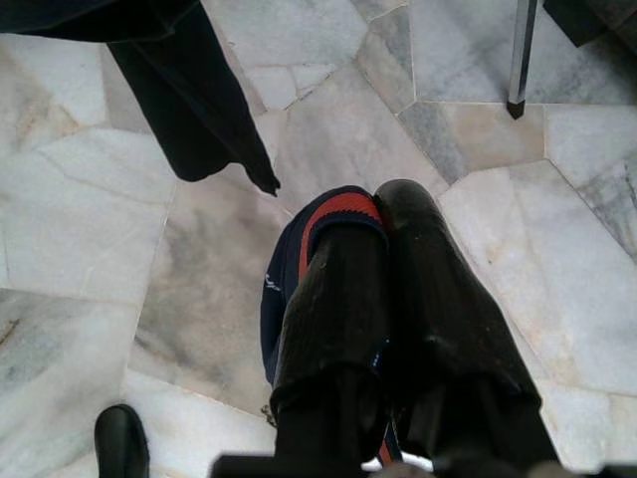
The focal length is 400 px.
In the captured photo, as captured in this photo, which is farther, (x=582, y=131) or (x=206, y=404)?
(x=582, y=131)

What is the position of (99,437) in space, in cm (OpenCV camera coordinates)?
(-32.8, 29.7, 59.8)

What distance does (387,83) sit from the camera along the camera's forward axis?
0.774m

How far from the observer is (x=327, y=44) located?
789 mm

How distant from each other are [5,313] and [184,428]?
0.351 meters

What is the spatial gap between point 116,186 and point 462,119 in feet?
2.103

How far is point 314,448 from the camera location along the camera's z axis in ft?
0.265

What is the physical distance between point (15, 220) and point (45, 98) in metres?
0.238

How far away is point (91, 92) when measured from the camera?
753mm

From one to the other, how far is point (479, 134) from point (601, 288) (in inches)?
13.44

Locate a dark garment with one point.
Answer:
[289,289]

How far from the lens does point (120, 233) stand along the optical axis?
68.9cm

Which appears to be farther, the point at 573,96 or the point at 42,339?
the point at 573,96

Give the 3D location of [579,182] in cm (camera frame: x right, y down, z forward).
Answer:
(47.7, -10.0, 74.2)

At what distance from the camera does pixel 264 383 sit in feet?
2.093

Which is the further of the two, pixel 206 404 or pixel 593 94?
pixel 593 94

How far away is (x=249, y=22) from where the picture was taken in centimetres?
79.5

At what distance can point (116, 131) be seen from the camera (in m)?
0.734
